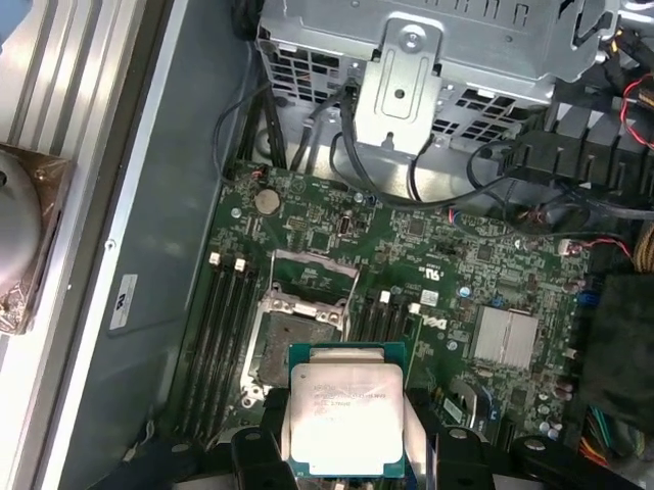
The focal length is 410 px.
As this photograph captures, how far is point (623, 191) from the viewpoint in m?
0.255

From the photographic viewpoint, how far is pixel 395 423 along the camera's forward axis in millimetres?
151

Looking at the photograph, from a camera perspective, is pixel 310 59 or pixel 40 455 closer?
pixel 40 455

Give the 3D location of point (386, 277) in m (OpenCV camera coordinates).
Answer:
(0.050, 0.022, 0.327)

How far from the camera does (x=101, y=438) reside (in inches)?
9.26

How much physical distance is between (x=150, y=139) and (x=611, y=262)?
32.2 cm

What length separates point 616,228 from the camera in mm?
300

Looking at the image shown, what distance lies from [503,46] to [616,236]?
16.0cm

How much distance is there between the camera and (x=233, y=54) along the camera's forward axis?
29.1cm

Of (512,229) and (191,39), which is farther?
(512,229)

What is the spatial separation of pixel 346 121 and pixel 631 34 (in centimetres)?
16.9

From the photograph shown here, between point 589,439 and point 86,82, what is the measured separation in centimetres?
50.7

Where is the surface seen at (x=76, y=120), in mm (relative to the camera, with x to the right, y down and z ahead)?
(-224, -116, 361)

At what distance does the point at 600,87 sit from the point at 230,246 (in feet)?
0.913

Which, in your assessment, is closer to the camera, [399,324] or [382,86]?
[382,86]

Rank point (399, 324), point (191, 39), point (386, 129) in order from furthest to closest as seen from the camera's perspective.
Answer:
1. point (399, 324)
2. point (386, 129)
3. point (191, 39)

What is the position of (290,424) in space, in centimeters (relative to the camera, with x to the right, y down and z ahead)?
(-1.3, 6.6, 15.2)

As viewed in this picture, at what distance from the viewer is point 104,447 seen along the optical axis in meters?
0.242

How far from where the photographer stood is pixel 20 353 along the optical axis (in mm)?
352

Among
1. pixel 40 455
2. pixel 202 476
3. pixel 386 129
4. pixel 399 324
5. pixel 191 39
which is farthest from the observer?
pixel 399 324

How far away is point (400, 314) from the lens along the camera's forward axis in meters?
0.319

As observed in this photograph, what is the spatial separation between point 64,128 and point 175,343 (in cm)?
22.2

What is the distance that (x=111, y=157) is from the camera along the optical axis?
7.19 inches
